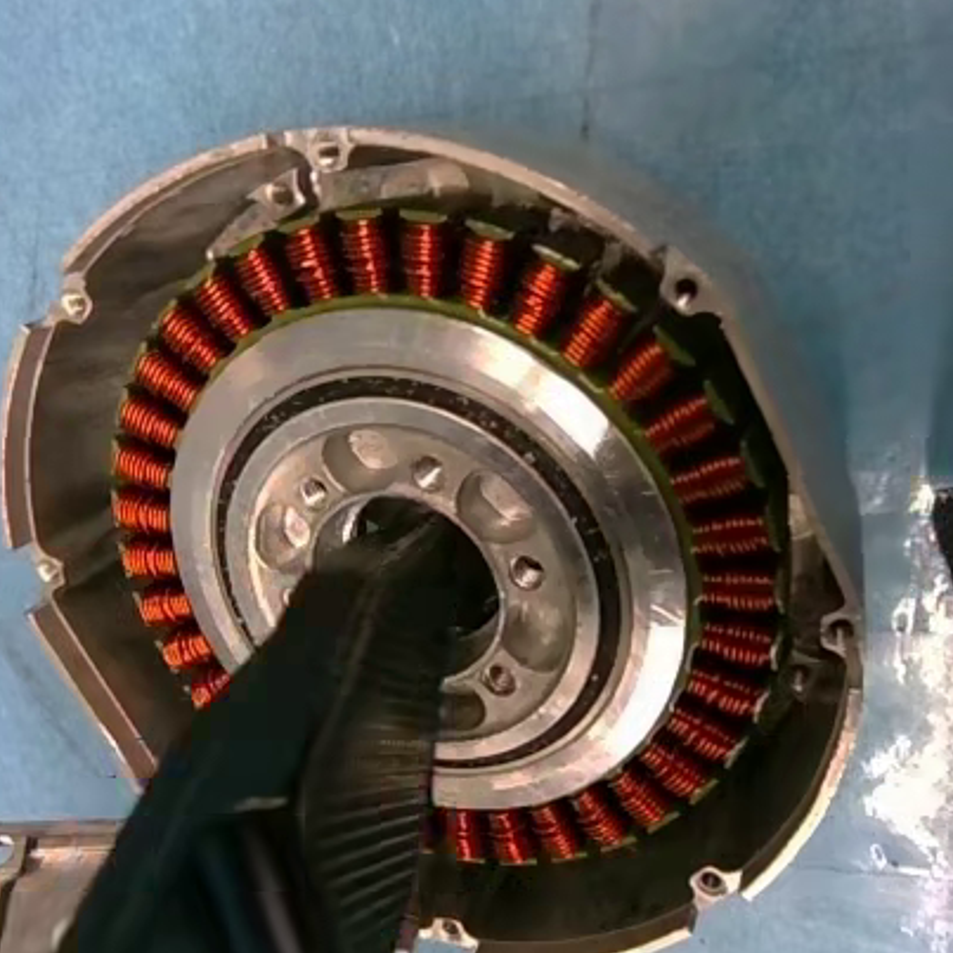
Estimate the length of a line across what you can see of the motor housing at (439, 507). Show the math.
Physical size ≈ 9.8 cm
Edge pixels: (58, 301), (854, 733)
Size in pixels = √((854 − 58)² + (733 − 301)²) = 906 px
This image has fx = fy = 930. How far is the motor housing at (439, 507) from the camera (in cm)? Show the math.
Depth = focal length × physical size / size in pixels = 930 × 9.8 / 906 = 10.1 cm
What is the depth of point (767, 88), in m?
0.106
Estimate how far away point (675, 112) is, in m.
0.110
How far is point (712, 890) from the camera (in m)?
0.101
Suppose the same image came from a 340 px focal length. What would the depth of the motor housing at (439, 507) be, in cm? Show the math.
Depth = focal length × physical size / size in pixels = 340 × 9.8 / 906 = 3.7 cm
